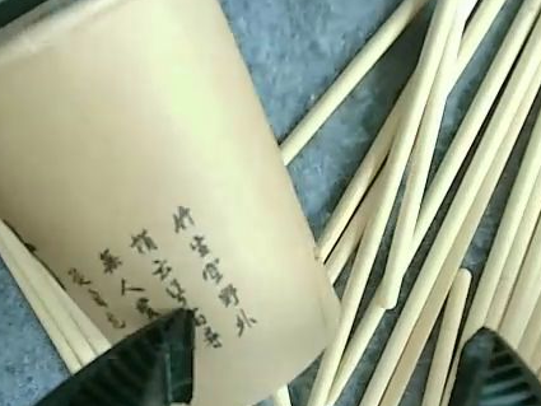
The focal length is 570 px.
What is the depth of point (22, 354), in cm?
18.1
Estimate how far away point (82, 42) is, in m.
0.102
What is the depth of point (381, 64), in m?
0.171
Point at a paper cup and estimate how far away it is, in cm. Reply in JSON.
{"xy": [124, 167], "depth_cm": 11.1}
